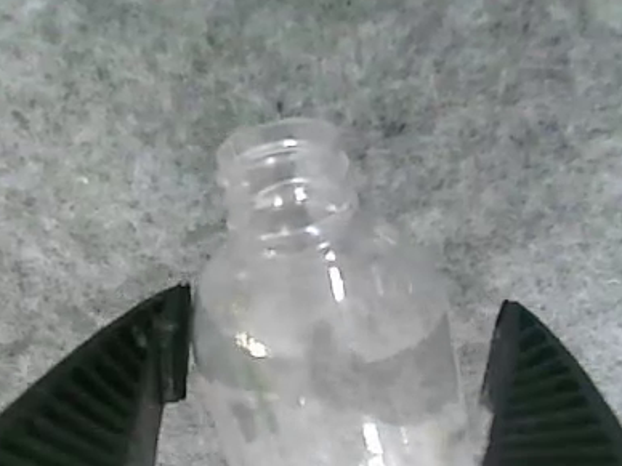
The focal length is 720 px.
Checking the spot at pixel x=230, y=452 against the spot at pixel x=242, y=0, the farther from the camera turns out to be the spot at pixel x=230, y=452.
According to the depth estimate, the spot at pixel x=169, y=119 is 0.12 m from the camera.
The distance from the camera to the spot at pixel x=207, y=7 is 0.12 m.
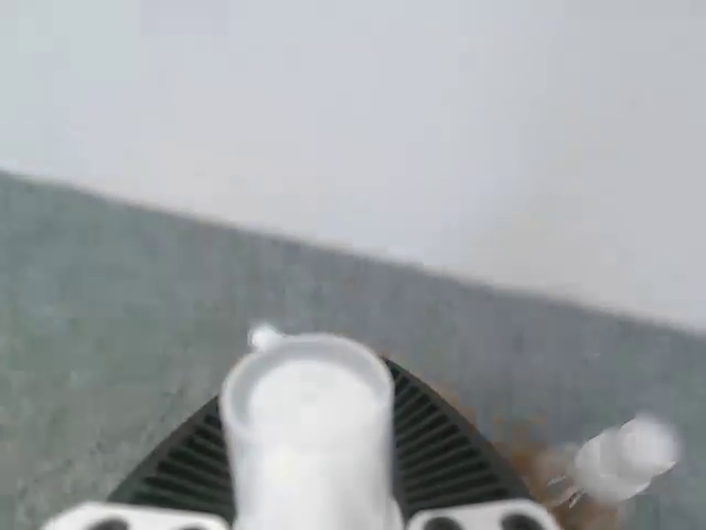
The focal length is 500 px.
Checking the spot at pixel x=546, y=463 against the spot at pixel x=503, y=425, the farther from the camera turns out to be the spot at pixel x=503, y=425.
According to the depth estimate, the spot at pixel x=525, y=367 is 0.36 m from the camera.
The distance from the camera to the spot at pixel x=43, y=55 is 0.35 m.
